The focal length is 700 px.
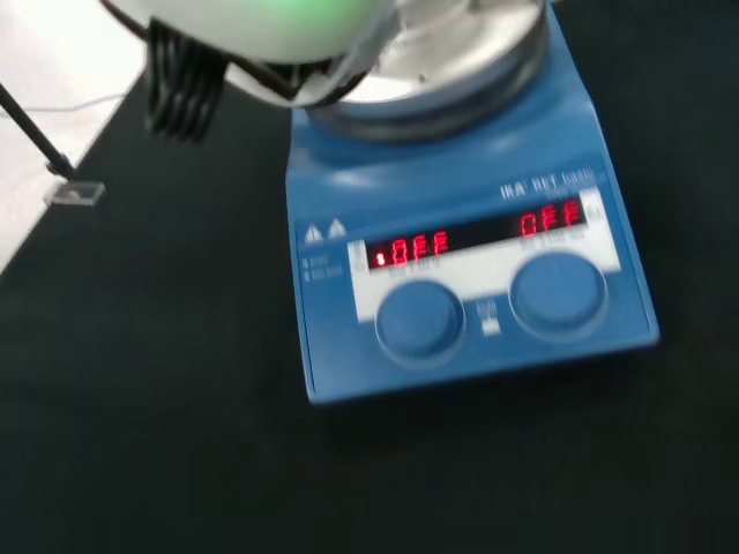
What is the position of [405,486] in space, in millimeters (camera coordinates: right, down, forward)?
(15, 92, 313)

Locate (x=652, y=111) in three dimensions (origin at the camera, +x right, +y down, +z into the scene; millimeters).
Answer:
(162, -97, 413)

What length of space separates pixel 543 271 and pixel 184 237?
238 mm

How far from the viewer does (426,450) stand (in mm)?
320

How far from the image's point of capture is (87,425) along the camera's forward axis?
377 mm

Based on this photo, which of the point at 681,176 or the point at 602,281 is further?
the point at 681,176

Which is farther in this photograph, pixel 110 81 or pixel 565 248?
pixel 110 81

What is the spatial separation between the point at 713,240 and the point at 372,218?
16.8 centimetres

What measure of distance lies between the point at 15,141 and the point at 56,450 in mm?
1337

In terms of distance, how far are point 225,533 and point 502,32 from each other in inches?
10.61

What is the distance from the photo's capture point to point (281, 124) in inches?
19.42

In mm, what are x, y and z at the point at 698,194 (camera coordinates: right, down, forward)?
(169, -44, 370)

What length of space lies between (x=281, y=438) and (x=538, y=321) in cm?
13.5

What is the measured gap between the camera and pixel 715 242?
0.349m

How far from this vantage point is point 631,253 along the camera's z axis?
0.314 m

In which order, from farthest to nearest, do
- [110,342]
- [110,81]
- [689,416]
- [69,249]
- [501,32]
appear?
[110,81] → [69,249] → [110,342] → [501,32] → [689,416]

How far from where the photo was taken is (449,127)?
1.177 ft

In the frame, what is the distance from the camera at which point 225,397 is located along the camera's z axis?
365mm

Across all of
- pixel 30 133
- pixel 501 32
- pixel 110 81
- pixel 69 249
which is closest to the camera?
pixel 501 32

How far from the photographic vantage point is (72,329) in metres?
0.422

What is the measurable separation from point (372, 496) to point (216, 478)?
0.079m

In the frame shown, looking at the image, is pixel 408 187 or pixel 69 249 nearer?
pixel 408 187

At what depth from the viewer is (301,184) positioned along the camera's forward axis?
0.370 m
